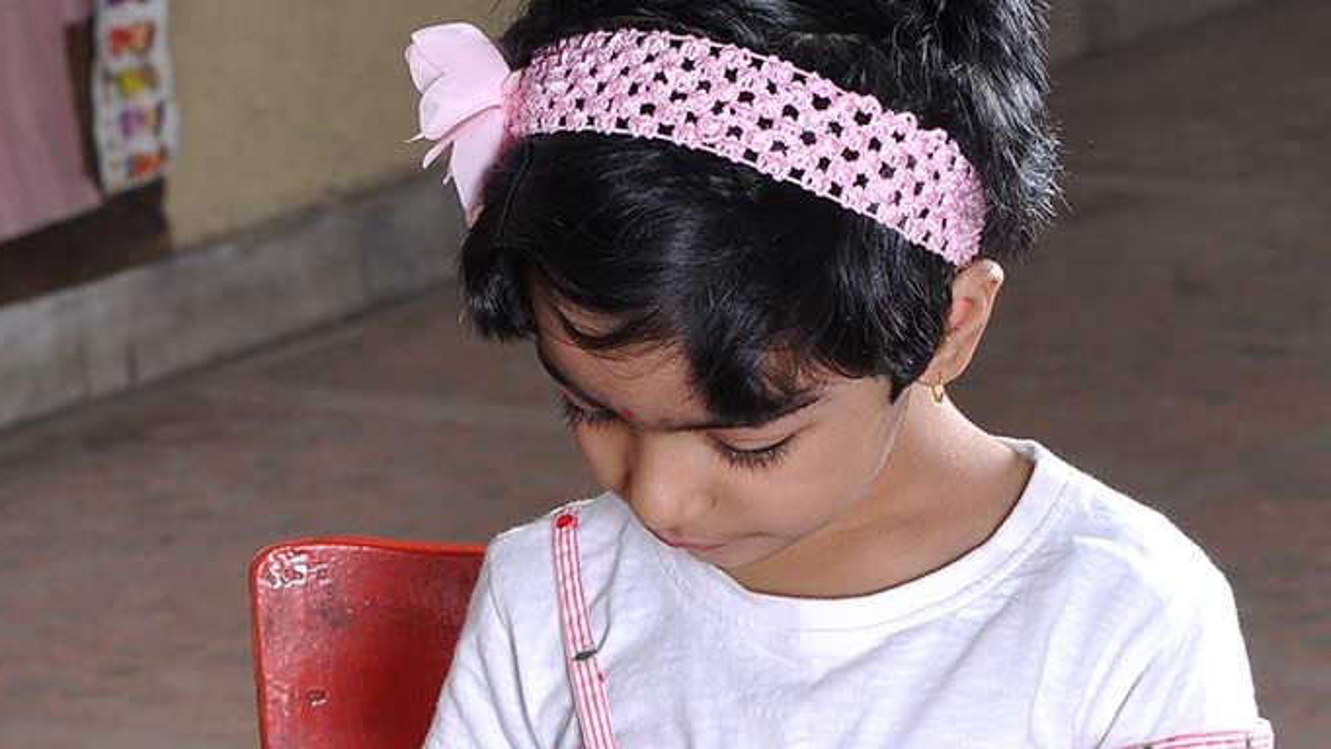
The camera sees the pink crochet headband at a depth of 5 ft.
